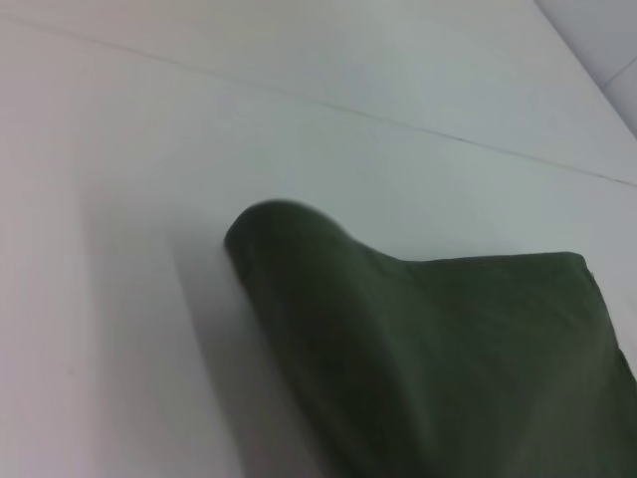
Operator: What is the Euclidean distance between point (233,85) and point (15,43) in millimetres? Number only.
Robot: 123
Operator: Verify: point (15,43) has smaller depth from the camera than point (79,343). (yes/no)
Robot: no
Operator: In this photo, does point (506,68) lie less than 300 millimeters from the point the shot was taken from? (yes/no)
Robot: no
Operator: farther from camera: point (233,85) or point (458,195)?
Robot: point (458,195)
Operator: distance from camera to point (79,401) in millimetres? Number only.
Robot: 208
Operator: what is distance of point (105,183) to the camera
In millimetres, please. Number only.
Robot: 271
